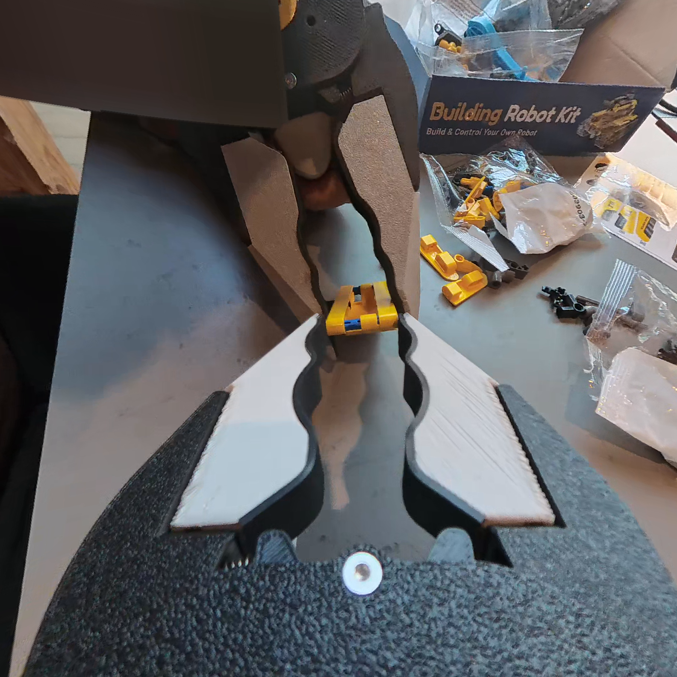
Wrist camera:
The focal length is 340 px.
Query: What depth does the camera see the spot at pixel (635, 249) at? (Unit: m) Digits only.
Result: 0.267
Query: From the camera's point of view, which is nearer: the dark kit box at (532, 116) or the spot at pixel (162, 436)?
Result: spot at pixel (162, 436)
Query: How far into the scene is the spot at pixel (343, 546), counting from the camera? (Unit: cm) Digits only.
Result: 14.4
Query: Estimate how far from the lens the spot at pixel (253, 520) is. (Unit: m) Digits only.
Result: 0.063
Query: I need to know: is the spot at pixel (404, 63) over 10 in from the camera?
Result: no
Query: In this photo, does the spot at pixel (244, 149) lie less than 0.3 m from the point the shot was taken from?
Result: yes
